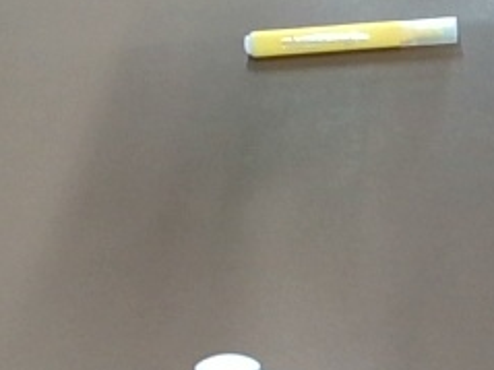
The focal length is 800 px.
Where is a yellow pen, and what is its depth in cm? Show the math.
Pixel: (366, 36)
Edge pixels: (244, 45), (457, 29)
Span in pixels = sqrt((457 - 244)^2 + (45 - 29)^2) = 214 px
Real span: about 13.4 cm
Depth = focal length * real span / span in pixels = 800 * 13.4 / 214 = 50.1 cm
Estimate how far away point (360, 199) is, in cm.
42.9
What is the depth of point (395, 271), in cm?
39.5
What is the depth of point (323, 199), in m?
0.433
